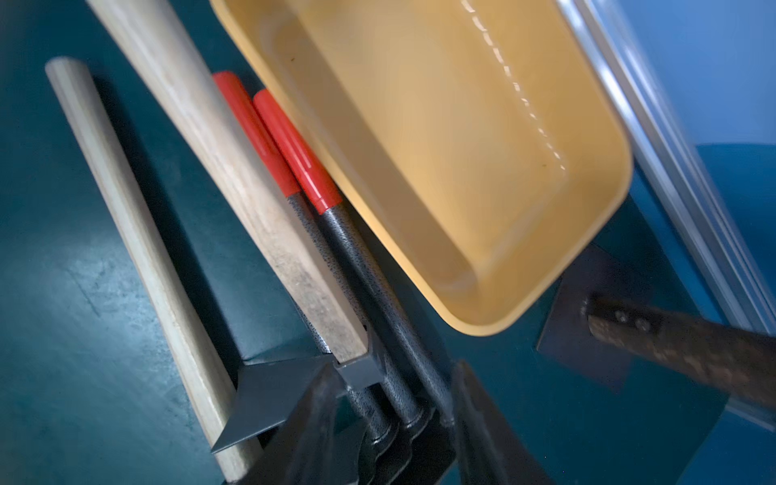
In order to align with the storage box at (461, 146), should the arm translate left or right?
Right for the storage box at (461, 146).

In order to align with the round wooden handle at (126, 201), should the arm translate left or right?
Left for the round wooden handle at (126, 201).

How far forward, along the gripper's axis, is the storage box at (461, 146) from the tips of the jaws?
I'd say 24.7 centimeters.

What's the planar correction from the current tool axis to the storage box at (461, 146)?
Move 7.5 centimeters right and 3.3 centimeters up.

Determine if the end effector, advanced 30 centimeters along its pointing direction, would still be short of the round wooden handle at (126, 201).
no

